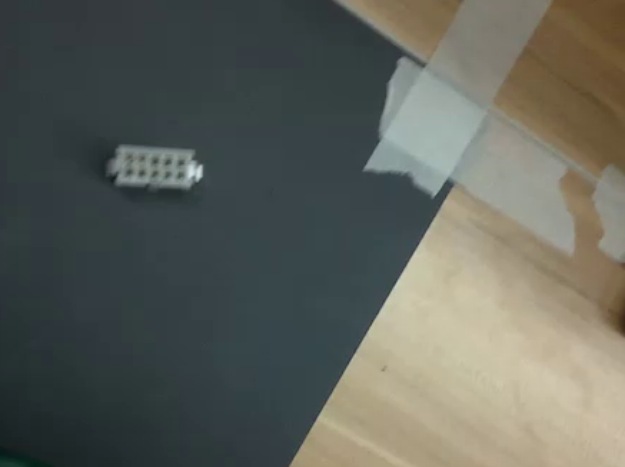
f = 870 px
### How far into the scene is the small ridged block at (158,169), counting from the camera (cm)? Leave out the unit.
28.8

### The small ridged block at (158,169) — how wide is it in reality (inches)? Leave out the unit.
0.6

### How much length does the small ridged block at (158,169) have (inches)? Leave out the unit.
1.2

